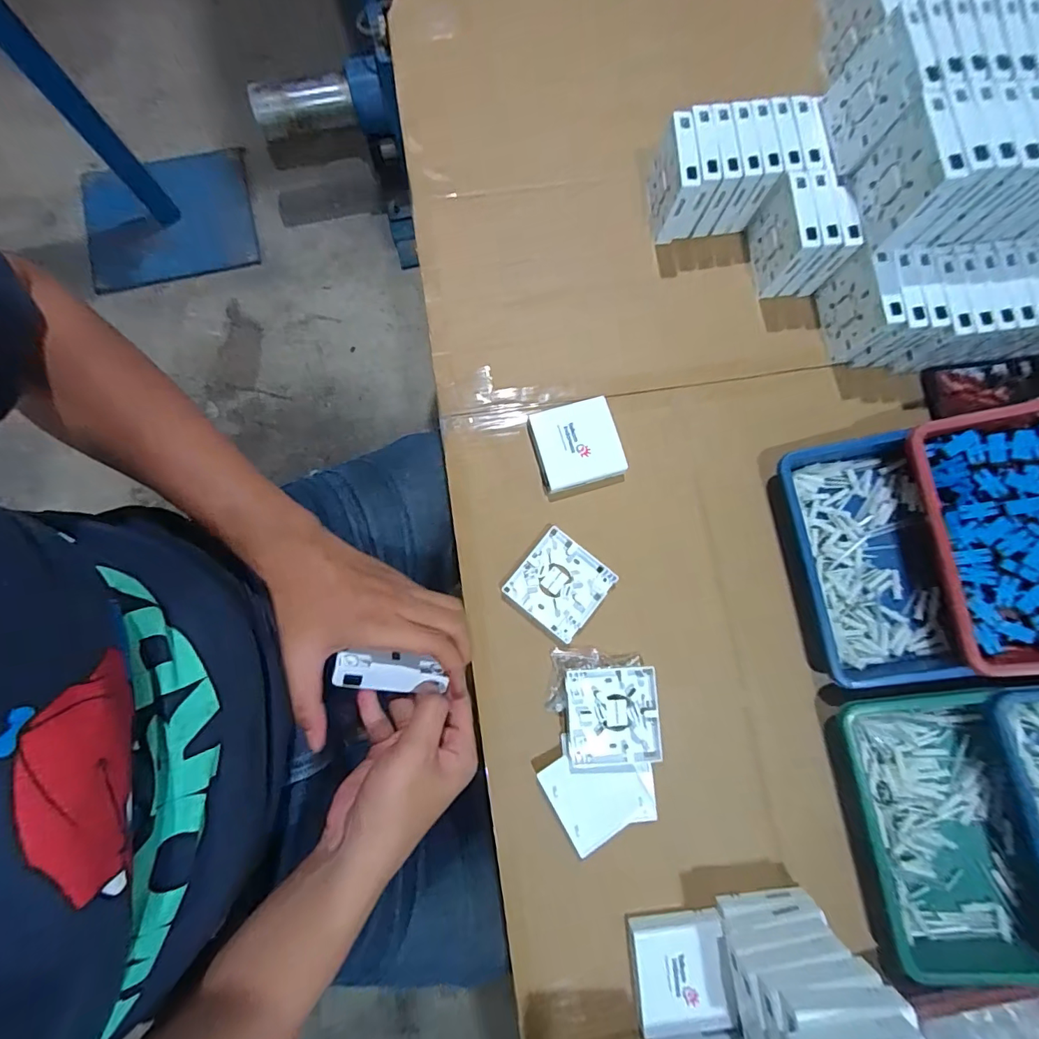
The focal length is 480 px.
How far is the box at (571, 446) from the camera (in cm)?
51.3
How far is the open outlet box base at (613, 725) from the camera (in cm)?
46.4
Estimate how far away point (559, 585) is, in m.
0.483
